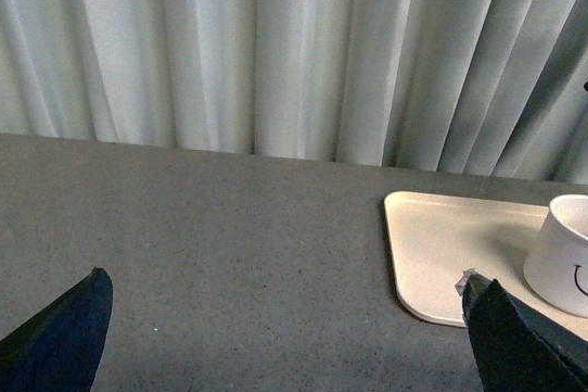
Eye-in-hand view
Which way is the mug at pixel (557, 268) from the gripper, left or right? Right
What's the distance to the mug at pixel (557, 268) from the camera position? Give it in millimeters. 408 millimeters
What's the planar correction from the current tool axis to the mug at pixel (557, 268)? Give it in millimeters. 289 millimeters to the right / 196 millimeters down
